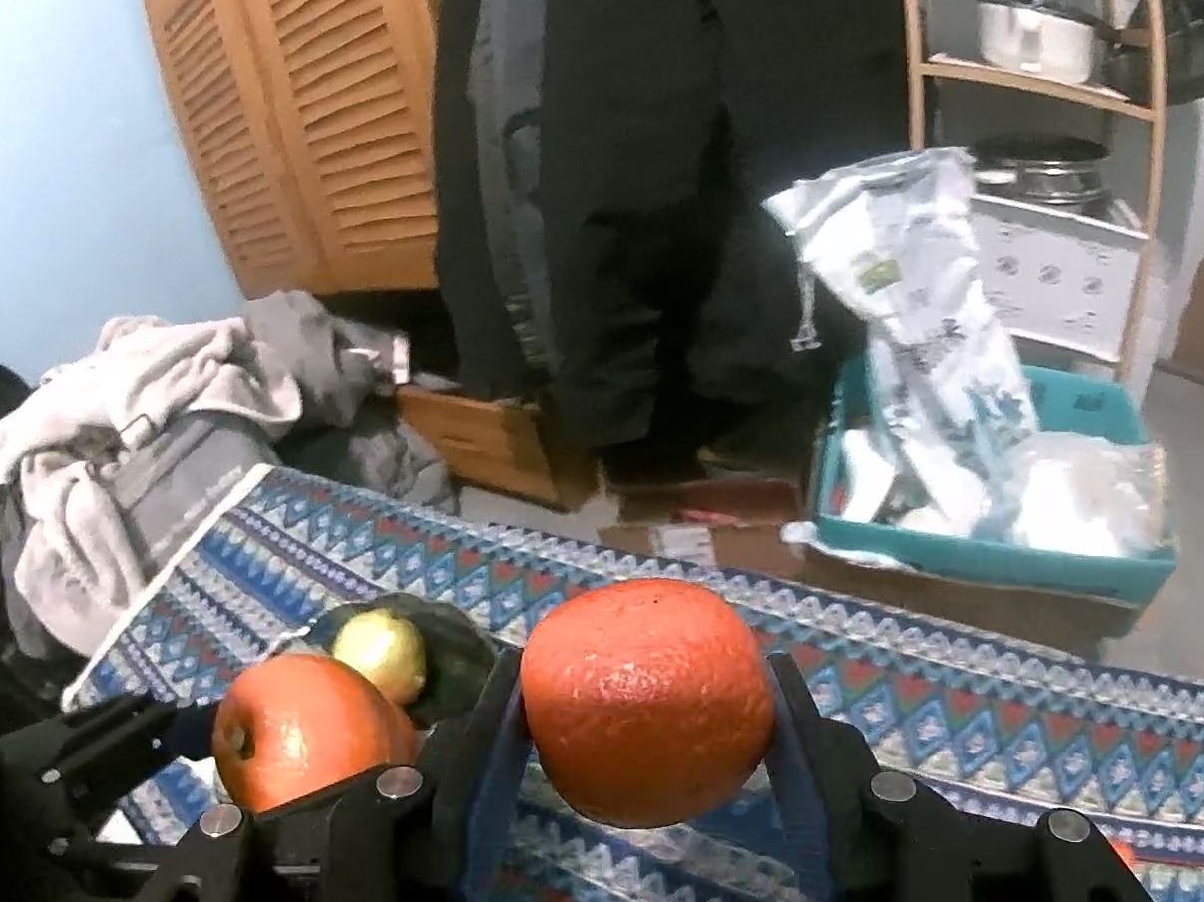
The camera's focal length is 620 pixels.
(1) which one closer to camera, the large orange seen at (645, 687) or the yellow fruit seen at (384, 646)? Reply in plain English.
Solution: Between the large orange seen at (645, 687) and the yellow fruit seen at (384, 646), the lens is nearest to the large orange.
